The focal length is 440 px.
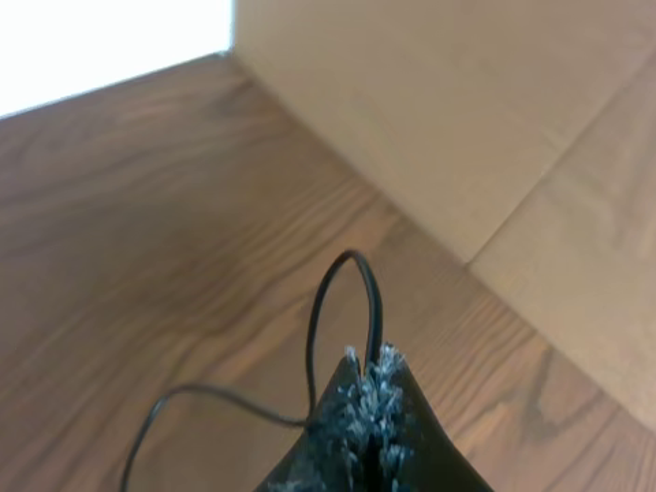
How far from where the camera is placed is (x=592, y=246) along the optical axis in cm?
36.4

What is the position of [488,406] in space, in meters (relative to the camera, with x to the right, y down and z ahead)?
(0.146, 0.145, 0.390)

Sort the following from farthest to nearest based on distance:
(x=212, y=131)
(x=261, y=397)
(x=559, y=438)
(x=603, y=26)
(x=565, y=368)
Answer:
(x=212, y=131) > (x=565, y=368) > (x=559, y=438) > (x=261, y=397) > (x=603, y=26)

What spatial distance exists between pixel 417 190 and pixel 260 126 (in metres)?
0.203

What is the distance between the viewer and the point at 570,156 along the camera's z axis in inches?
13.44

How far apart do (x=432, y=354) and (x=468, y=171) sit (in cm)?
17.8

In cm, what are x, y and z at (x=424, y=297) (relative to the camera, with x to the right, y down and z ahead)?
(9.8, 5.2, 44.2)

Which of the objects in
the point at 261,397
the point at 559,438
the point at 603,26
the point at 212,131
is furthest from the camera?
the point at 212,131

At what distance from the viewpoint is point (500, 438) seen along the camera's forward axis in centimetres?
37.6

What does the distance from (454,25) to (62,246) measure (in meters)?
0.384

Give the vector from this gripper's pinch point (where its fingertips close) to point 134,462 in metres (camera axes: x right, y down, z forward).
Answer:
(-0.141, 0.117, 0.224)

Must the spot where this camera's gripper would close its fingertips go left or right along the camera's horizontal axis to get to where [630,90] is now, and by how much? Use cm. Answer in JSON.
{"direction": "right", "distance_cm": 20.3}

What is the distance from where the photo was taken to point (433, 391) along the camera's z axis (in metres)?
0.388

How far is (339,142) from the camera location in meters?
0.528

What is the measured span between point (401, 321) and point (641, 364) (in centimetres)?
22.2

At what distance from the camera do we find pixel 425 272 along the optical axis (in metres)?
0.461

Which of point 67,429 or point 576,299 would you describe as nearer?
point 67,429

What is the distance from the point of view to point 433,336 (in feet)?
1.375

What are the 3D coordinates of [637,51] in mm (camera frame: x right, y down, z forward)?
(206, -130, 277)

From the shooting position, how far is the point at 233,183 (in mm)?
476

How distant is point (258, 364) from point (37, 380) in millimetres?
158

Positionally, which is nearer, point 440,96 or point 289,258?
point 440,96

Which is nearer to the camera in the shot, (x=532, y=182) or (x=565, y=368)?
(x=532, y=182)

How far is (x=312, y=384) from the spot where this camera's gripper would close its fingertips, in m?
0.290

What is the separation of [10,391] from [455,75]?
1.390 ft

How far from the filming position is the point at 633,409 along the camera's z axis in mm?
409

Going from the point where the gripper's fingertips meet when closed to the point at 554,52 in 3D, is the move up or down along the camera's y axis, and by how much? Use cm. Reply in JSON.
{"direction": "up", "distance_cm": 17.8}
